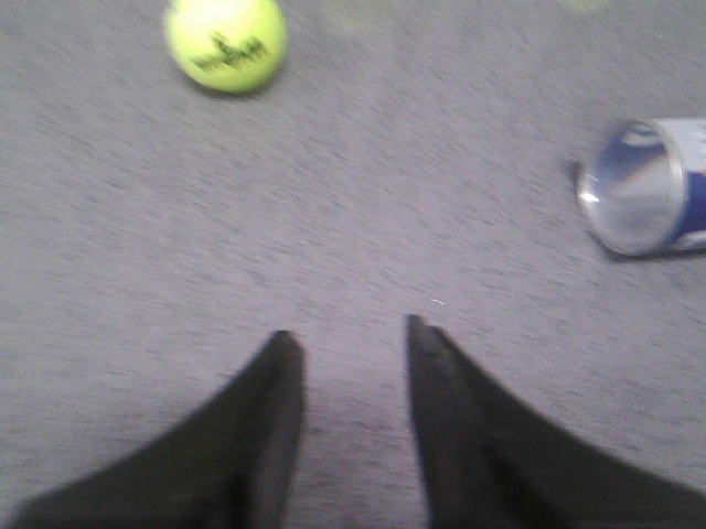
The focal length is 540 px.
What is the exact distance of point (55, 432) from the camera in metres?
0.23

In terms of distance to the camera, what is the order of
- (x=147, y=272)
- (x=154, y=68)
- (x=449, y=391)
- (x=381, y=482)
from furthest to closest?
(x=154, y=68)
(x=147, y=272)
(x=381, y=482)
(x=449, y=391)

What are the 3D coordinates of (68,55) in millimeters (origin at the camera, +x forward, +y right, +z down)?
(350, -183, -119)

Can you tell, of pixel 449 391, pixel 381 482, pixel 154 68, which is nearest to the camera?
pixel 449 391

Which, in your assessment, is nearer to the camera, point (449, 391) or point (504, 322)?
point (449, 391)

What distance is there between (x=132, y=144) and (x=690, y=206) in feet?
0.99

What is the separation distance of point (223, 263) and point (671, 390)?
0.24 m

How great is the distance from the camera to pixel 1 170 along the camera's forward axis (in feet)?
0.98

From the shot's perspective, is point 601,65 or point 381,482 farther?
point 601,65

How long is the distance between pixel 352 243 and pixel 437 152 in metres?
0.09

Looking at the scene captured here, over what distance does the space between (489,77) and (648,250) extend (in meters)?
0.17

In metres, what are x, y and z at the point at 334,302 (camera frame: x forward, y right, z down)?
(0.282, -0.010, 0.033)

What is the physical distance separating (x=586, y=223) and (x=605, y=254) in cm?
2.3

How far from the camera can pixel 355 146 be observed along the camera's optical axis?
342 millimetres

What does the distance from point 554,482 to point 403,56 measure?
368 millimetres

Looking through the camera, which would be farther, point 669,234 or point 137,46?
point 137,46

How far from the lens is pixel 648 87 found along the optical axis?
408mm

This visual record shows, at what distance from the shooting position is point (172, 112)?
337 millimetres

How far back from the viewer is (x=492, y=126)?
14.45 inches

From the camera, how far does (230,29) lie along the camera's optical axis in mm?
309

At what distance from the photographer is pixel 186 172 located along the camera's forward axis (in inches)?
12.34

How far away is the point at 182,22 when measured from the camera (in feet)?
1.02

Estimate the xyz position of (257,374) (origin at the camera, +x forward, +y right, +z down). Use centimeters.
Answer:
(9.5, -1.7, 2.3)
